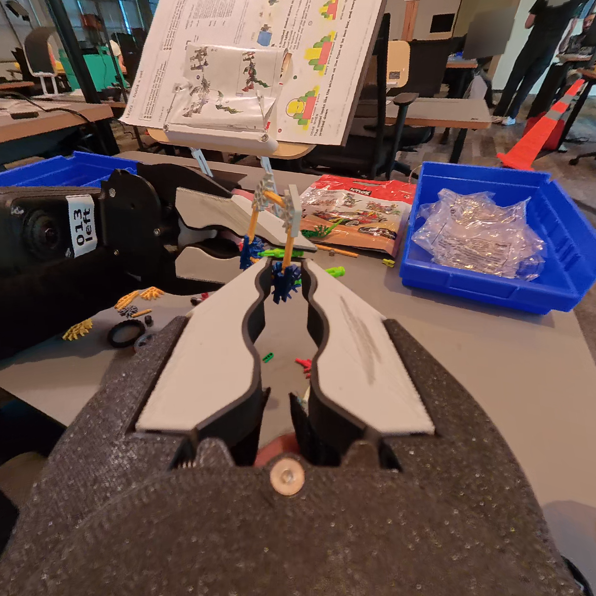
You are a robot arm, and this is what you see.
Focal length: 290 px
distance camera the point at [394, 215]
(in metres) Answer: 0.594 m
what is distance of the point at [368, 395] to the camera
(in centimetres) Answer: 7.2 cm
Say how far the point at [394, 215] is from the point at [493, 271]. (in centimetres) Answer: 23.5 cm
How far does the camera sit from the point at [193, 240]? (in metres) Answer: 0.222 m
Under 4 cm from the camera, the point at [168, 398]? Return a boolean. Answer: False
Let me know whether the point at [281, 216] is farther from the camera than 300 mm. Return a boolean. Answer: False
